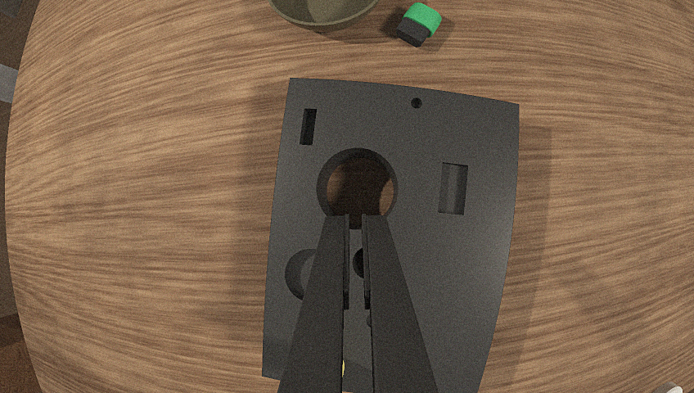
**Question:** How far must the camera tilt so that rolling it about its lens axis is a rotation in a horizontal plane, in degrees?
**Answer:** 5

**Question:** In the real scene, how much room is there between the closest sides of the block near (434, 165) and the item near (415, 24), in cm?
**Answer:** 5.0

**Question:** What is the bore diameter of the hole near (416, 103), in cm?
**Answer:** 0.7

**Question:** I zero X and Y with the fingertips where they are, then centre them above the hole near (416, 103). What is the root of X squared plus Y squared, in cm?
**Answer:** 7.7

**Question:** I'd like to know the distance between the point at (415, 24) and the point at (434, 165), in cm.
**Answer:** 12.1

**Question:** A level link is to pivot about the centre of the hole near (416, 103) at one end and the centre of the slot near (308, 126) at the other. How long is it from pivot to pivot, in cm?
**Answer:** 7.0

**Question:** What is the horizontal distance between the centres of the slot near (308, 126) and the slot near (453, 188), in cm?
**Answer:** 9.9

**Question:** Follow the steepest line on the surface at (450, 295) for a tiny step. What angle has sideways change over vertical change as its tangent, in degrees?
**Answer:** 90

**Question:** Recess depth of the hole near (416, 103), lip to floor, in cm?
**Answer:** 0.6

